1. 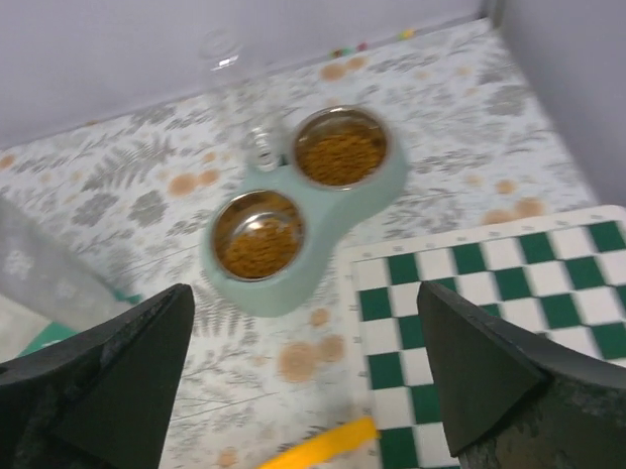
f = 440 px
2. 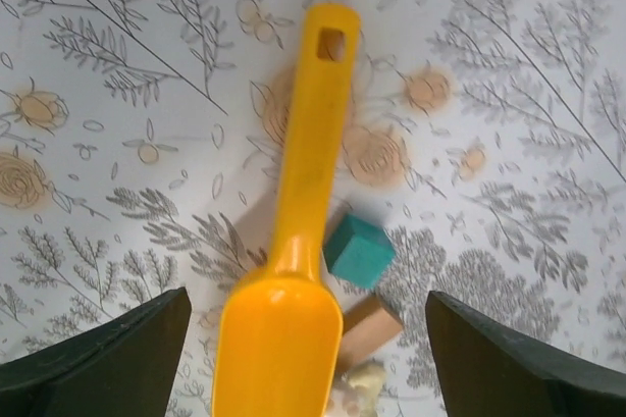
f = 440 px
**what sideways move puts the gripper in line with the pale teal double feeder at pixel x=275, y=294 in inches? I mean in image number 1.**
1.4 left

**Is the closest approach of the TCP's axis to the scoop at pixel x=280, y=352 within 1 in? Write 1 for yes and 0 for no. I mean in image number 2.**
0

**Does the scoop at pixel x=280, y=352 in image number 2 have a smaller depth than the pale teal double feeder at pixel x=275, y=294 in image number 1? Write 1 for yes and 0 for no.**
1

